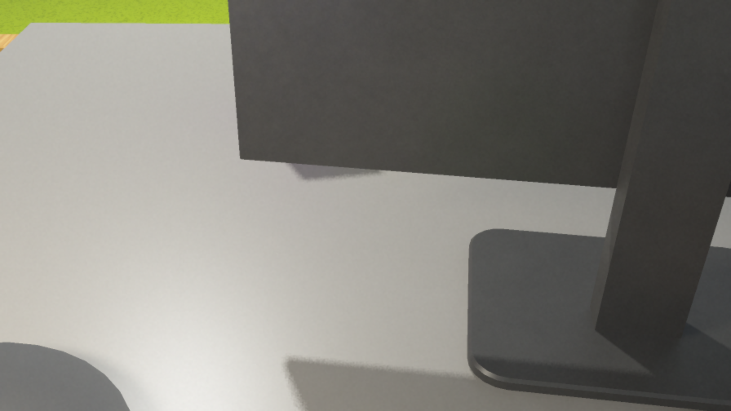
farther of pixel (x=527, y=172) and pixel (x=560, y=224) = pixel (x=560, y=224)
pixel (x=660, y=358) distance from viewpoint (cm) = 47.6
relative depth pixel (x=34, y=64) wrt pixel (x=627, y=280) (cm) = 42.8
